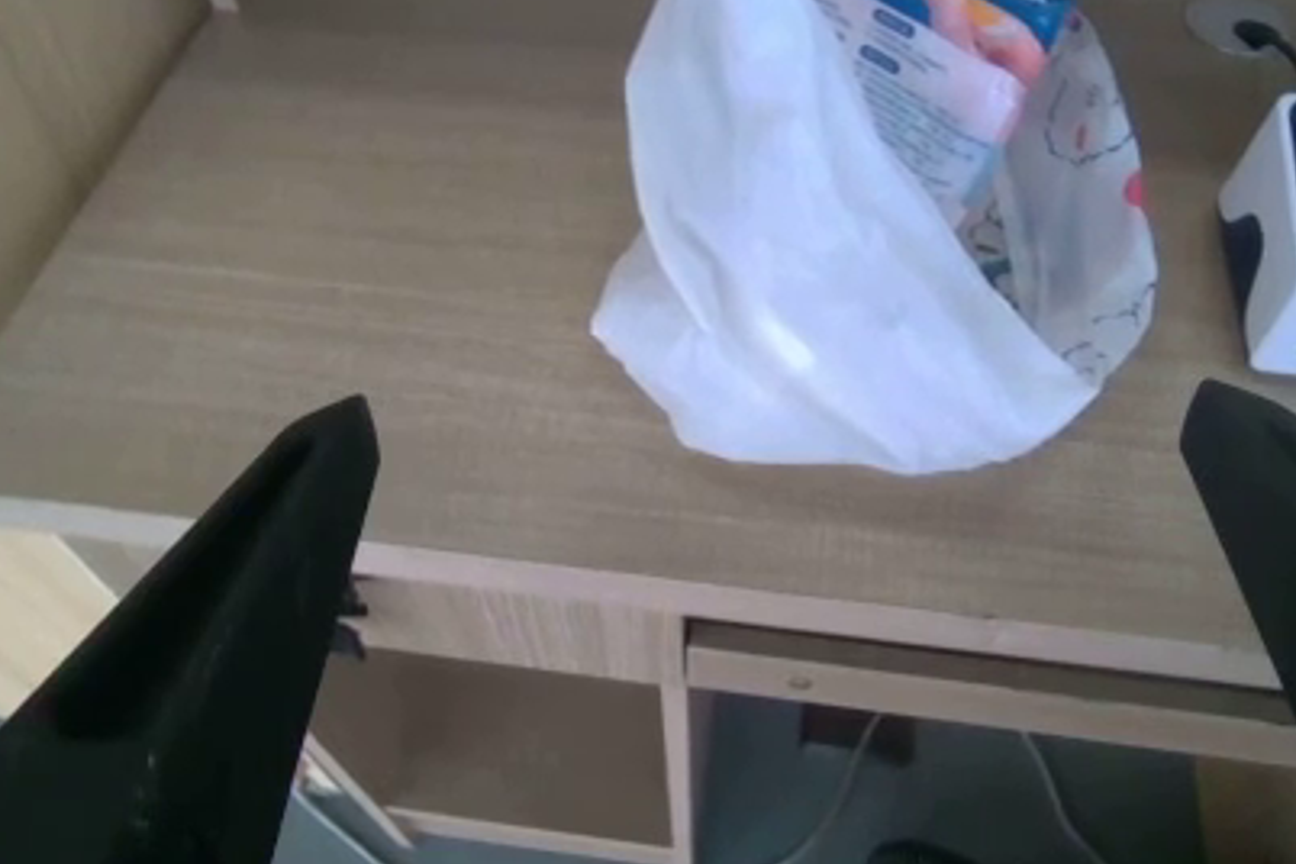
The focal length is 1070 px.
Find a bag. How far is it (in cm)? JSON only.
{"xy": [810, 324], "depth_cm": 37.7}
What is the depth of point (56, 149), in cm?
51.7
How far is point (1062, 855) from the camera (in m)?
0.993
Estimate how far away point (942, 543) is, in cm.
40.3
